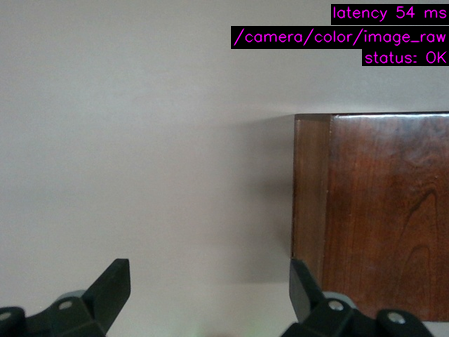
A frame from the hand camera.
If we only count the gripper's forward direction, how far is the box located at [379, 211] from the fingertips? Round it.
10 inches

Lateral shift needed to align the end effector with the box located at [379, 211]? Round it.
right 9 inches

